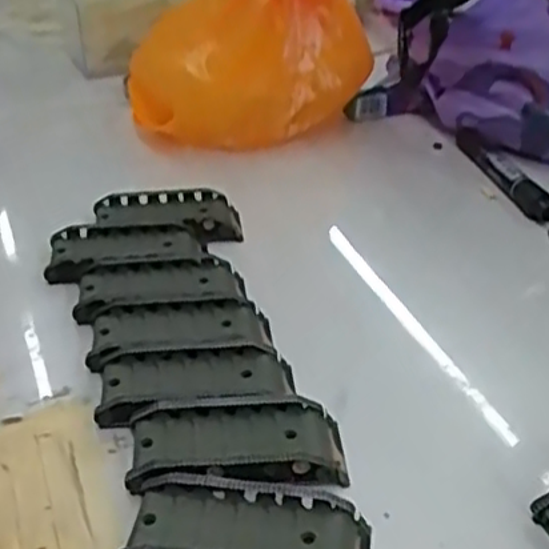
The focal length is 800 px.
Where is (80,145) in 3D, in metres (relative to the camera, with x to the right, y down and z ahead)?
(-0.195, -0.128, 0.812)

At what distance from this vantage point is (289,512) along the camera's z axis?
0.325m

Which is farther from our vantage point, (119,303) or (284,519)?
(119,303)

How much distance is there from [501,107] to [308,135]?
15.8cm

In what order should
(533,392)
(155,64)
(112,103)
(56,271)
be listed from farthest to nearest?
(112,103)
(155,64)
(56,271)
(533,392)

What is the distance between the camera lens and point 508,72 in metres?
0.647

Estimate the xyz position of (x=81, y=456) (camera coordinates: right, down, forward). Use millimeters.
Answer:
(-89, 84, 363)

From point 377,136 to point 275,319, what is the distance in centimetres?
30.3

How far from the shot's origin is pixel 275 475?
341mm

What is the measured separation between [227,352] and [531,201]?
0.278 metres

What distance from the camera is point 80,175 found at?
0.834 metres

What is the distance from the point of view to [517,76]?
63.5 centimetres

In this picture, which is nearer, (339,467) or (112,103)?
(339,467)

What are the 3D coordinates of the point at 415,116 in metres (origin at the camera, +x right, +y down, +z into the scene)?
(0.127, -0.141, 0.729)

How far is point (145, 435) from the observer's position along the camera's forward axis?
363 millimetres

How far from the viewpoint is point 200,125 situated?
63.8cm

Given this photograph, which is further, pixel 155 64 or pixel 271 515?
pixel 155 64

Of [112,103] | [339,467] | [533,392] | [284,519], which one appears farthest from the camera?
[112,103]

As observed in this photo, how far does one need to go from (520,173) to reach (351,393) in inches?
10.60

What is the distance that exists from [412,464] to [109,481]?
142 mm

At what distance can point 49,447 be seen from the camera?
0.368 meters

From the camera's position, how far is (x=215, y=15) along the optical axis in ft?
2.077

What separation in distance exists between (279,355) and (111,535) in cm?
14.0
